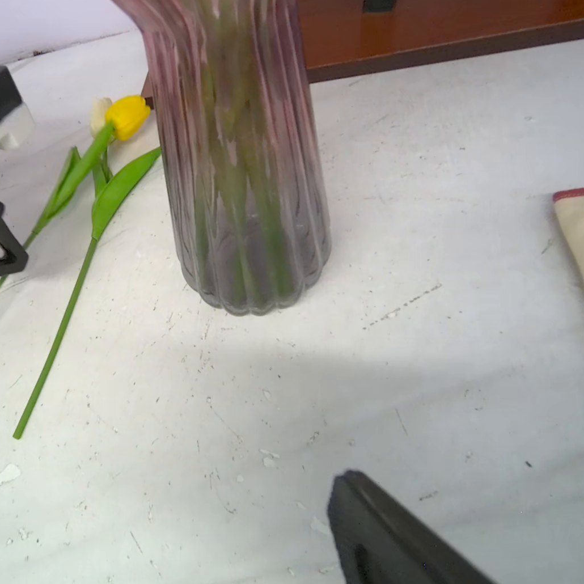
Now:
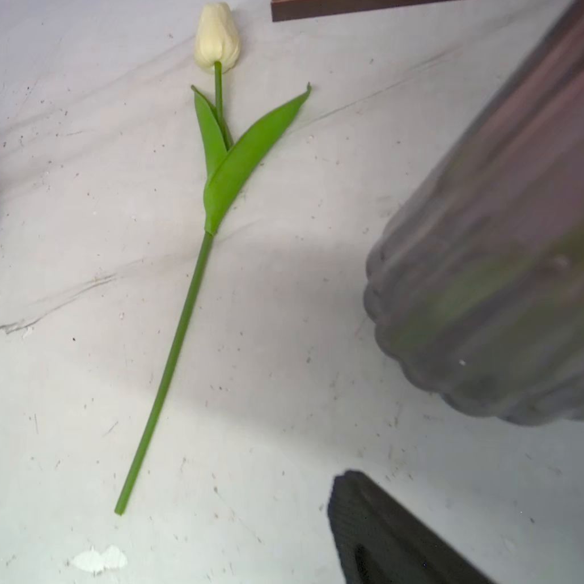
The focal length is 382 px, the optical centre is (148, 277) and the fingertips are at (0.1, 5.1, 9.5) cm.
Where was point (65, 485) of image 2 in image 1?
out of view
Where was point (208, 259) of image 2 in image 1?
[93, 256]
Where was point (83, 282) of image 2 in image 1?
[4, 285]
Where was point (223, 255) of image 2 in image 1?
[103, 252]
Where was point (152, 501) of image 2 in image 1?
[42, 424]
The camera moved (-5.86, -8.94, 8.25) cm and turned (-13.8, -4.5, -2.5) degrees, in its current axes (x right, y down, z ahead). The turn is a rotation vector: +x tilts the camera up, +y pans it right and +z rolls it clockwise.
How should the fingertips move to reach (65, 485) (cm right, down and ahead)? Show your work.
Same point in image 1: out of view, so can't triangulate
Estimated depth ≈ 23.4 cm
Right of the camera ≈ -5.1 cm
Down from the camera ≈ 11.9 cm
From the fingertips = (right, down, depth) - fingertips = (-5.1, 11.9, 23.4) - (0.1, 5.1, 9.5) = (-5.2, 6.8, 13.9) cm
Would the fingertips close on that exact spot? no
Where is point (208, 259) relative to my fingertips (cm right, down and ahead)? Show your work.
Same point in image 1: (93, 256)
Lens distortion: small
Corrected for the turn = (93, 256) rotated by (13.8, 4.5, 2.5) degrees = (125, 159)
Parallax in y = 159 - 259 = -100 px
Pixels from centre = 159 - 277 = -118 px
Depth = (focal length · move down - pixels from centre · move ahead) / parallax = (382 · (-8.94) - (-118) · 8.25) / (-100) = (-3415.08 - (-973.5)) / (-100) = -2441.58 / (-100) = 24.4 cm
Right of the camera ≈ 3.8 cm
Down from the camera ≈ -1.0 cm
From the fingertips = (right, down, depth) - fingertips = (3.8, -1.0, 24.4) - (0.1, 5.1, 9.5) = (3.7, -6.1, 14.9) cm
Would the fingertips close on that exact spot? no
